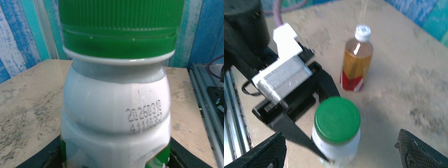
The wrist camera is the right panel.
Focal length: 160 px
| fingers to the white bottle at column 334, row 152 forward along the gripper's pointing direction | 3.7 centimeters |
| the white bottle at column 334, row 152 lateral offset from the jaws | left by 0.7 centimeters |
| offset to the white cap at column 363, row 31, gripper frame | right by 4.2 centimeters, up by 2.5 centimeters and forward by 26.0 centimeters |
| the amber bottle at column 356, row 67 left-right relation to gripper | right |
